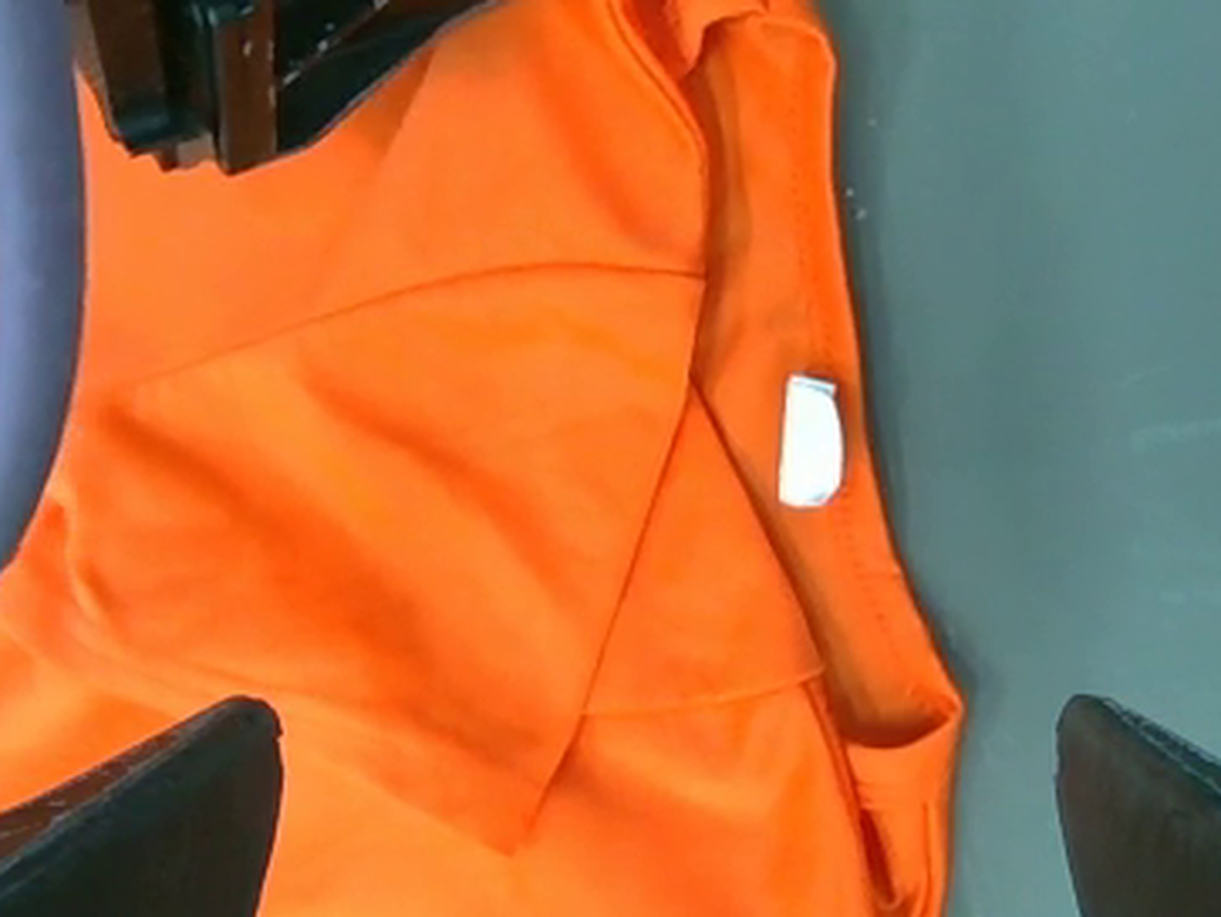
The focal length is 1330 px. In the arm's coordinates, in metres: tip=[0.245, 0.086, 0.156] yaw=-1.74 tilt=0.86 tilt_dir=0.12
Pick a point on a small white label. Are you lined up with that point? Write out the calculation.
Small white label: pixel (807, 439)
Going straight down, the gripper lands at: (881, 603)
Error right in the image: about -0.015 m
Error up in the image: about 0.034 m
Image right, in the arm's axes = (cos(yaw), sin(yaw)) = (cos(-1.74), sin(-1.74)) = (-0.168, -0.986)
Image up, in the arm's axes = (-sin(yaw), cos(yaw)) = (0.986, -0.168)
Move = error right * image right + error up * image up = -0.015 * (-0.168, -0.986) + 0.034 * (0.986, -0.168) = (0.036, 0.009) m
Goal = tip + move = (0.245, 0.086) + (0.036, 0.009) = (0.281, 0.095) m
Length of the move = sqrt(0.036^2 + 0.009^2) = 0.037 m
Lined up (within 0.02 m)? 0.037 >= 0.02, so no
